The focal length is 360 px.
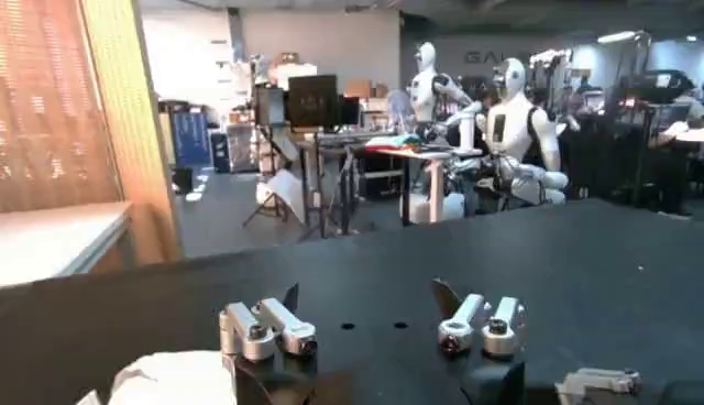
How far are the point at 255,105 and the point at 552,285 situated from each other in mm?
3095

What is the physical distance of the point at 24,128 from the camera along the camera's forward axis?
1.178 m

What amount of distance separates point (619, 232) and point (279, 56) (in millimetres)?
7231

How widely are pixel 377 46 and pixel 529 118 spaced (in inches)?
241.61

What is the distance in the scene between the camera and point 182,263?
2.085 feet

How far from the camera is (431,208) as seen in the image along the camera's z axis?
81.42 inches

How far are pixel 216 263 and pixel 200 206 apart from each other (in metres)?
4.156

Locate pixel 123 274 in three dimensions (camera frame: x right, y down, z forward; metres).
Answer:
(-0.380, 0.112, 0.599)

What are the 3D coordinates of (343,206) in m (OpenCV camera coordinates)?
(-0.062, -0.004, 2.547)

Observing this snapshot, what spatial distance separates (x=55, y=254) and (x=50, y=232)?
0.683ft

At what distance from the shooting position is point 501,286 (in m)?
0.503

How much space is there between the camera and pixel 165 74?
21.532 feet

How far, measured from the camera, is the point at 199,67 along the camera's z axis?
264.44 inches

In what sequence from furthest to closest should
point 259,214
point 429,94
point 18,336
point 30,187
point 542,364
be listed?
point 259,214 → point 429,94 → point 30,187 → point 18,336 → point 542,364

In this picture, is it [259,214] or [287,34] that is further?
[287,34]

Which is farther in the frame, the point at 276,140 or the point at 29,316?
the point at 276,140

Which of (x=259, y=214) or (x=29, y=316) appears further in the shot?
(x=259, y=214)

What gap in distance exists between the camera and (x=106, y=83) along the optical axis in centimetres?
118.3

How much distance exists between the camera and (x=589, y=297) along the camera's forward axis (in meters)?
0.467

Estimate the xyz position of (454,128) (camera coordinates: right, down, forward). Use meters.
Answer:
(0.867, -0.667, 3.076)

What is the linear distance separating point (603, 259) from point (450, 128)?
2549 millimetres

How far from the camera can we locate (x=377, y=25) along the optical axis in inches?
291.40

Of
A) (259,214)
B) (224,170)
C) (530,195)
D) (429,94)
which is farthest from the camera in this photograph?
(224,170)
